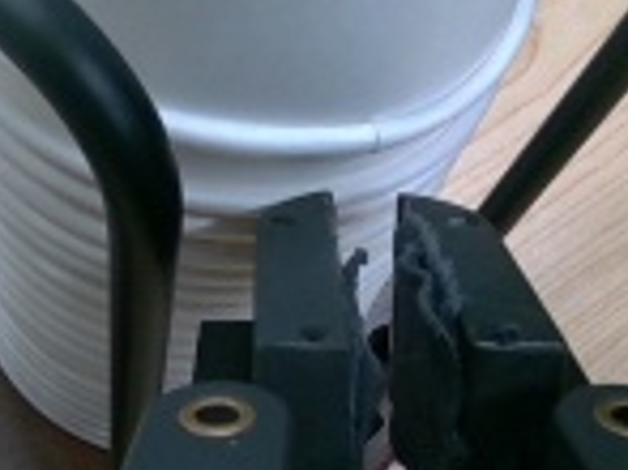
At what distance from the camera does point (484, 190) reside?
0.24 m

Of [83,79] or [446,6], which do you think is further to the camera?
[446,6]

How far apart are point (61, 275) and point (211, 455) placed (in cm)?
6.3

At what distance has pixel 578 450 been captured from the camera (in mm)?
69

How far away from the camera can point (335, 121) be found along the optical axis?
0.10 metres

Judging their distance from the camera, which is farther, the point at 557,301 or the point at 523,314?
the point at 557,301

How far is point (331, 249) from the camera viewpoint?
0.09 meters

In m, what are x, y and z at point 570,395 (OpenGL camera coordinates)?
(0.021, -0.013, -0.076)

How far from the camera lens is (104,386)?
14.7cm

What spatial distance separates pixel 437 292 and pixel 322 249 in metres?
0.01

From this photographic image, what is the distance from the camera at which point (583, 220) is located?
24.1 centimetres

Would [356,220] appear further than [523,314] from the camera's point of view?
Yes

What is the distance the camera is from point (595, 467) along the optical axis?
0.219ft

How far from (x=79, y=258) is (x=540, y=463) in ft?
0.22

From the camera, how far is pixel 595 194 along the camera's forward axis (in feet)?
0.81

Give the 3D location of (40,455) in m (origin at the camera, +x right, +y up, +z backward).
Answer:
(-0.050, -0.040, -0.167)
